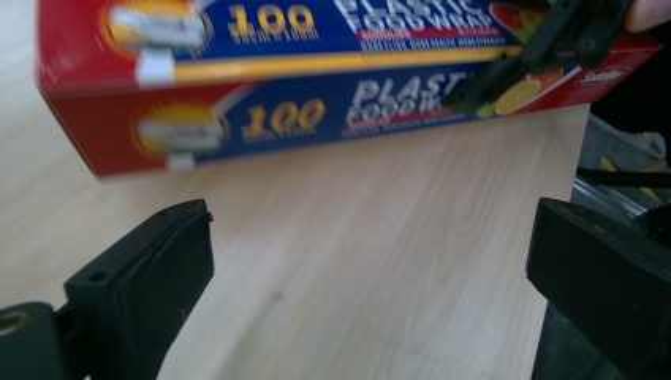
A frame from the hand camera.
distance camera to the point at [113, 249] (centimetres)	7
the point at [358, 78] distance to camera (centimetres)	15
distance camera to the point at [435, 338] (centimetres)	20
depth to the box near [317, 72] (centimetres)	14
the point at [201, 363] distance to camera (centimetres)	16
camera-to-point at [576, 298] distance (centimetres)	8
